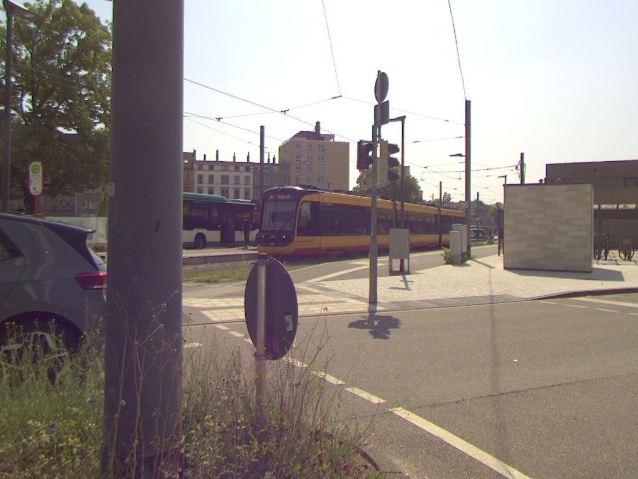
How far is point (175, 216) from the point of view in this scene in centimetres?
248

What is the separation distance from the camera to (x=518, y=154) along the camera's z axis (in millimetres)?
42452

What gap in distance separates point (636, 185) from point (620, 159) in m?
9.58

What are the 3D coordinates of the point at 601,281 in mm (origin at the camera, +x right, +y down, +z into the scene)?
(7042, 988, 14018)

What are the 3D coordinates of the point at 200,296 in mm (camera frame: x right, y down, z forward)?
(-2330, 1080, 10672)

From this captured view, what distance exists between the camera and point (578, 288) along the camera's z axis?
12958mm

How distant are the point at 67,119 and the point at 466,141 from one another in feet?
108

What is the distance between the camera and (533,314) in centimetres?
963

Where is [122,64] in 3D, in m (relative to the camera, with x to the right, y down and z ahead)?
(-0.86, -0.73, 2.31)

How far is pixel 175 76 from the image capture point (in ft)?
7.93

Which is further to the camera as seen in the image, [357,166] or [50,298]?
[357,166]

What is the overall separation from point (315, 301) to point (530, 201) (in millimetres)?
11241

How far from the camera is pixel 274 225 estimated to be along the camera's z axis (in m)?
25.4

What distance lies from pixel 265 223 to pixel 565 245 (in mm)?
13037

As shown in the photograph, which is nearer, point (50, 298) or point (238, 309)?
point (50, 298)

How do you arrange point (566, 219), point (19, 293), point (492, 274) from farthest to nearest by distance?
point (566, 219) > point (492, 274) > point (19, 293)

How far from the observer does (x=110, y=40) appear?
7.83 feet

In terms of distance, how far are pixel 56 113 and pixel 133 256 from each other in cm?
4534

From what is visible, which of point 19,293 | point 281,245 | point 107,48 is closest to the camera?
point 107,48

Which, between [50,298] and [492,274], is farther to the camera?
[492,274]

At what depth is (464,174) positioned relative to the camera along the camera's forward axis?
25527 mm

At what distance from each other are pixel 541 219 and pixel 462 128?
7.85 meters

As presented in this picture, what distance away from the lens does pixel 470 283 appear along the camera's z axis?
13.5m
